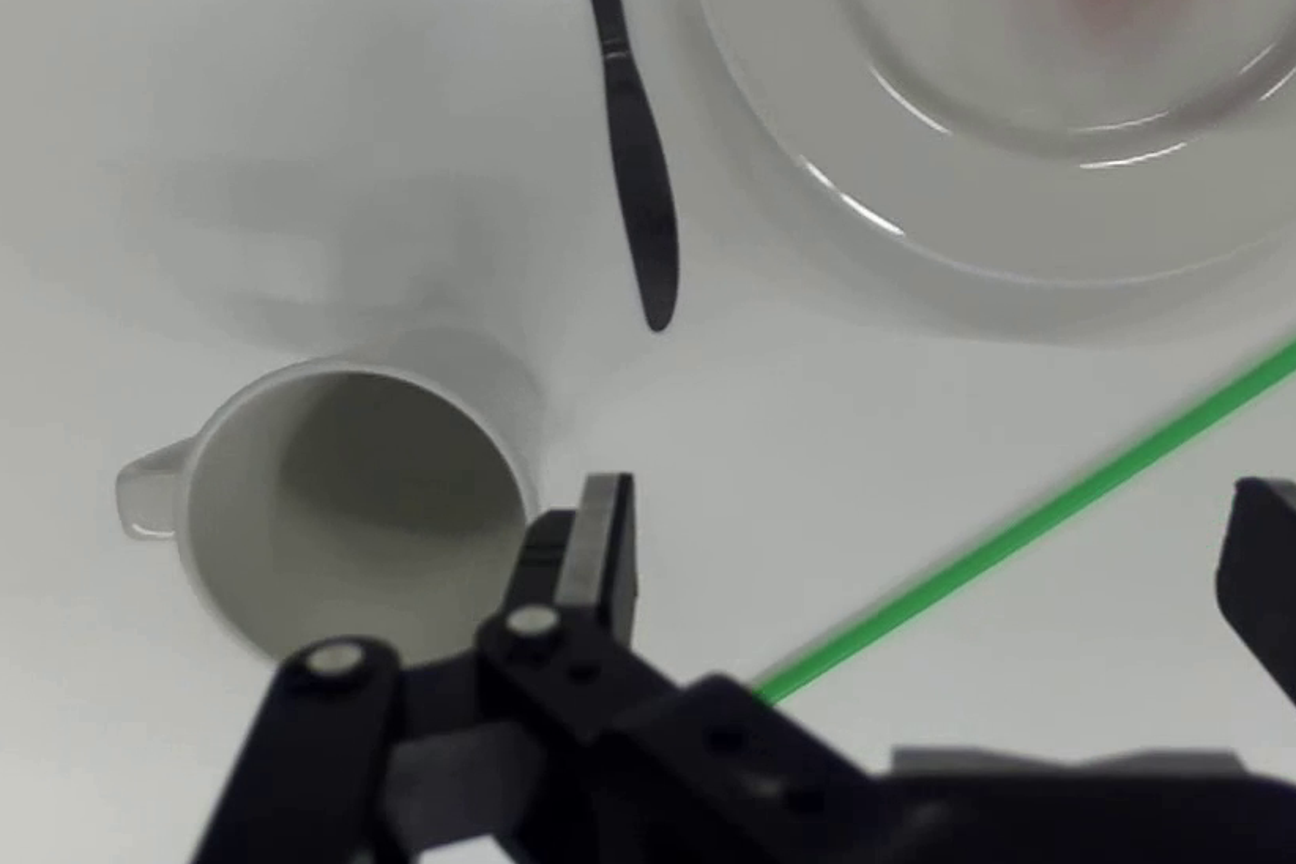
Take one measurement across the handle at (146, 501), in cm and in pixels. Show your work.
True span ≈ 2.9 cm
Edges: (139, 538), (156, 450)
Span in pixels = √((156 − 139)² + (538 − 450)²) = 90 px
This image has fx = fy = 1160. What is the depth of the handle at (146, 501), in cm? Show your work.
Distance = focal length × true span ÷ span in pixels = 1160 × 2.9 ÷ 90 = 37.4 cm
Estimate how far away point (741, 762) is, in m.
0.091
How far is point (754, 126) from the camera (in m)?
0.362
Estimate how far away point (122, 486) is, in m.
0.378
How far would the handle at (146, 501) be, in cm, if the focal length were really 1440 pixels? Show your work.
Distance = focal length × true span ÷ span in pixels = 1440 × 2.9 ÷ 90 = 46.4 cm
